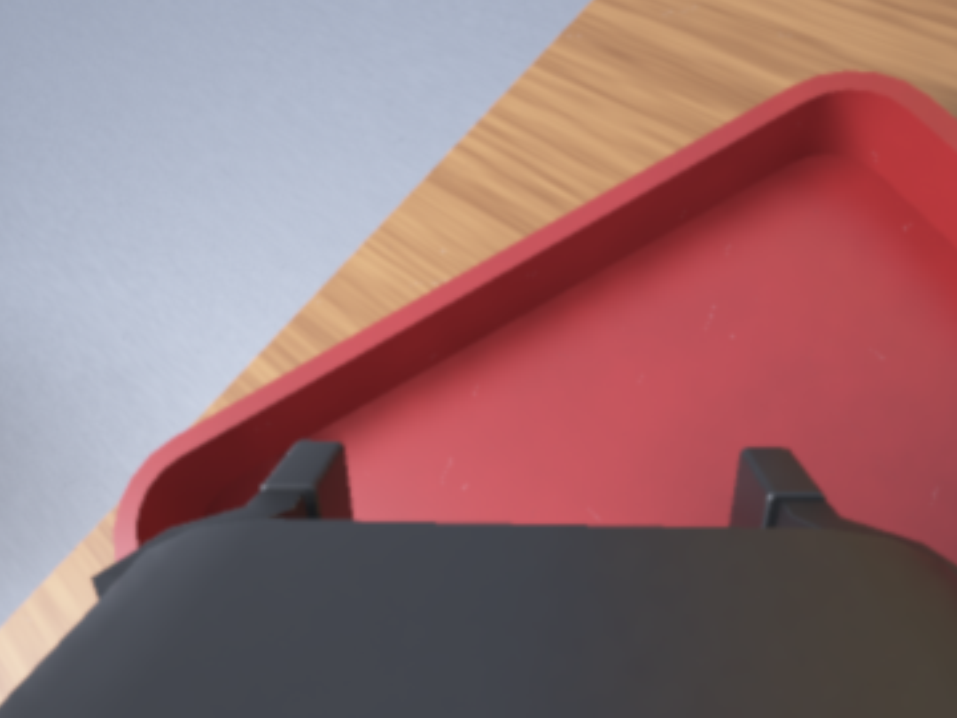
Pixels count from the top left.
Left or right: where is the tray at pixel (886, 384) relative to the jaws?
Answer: Going by the photo, right.
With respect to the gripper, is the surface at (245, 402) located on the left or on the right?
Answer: Left, that's it.
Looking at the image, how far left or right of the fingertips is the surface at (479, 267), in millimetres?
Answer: My estimate is 20 mm to the left.
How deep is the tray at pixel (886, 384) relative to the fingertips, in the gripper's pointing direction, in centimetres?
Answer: Estimated 6.6 cm.
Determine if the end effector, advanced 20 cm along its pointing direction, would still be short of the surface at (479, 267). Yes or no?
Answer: No.
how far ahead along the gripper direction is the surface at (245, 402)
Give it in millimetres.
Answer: That'd be 68 mm.
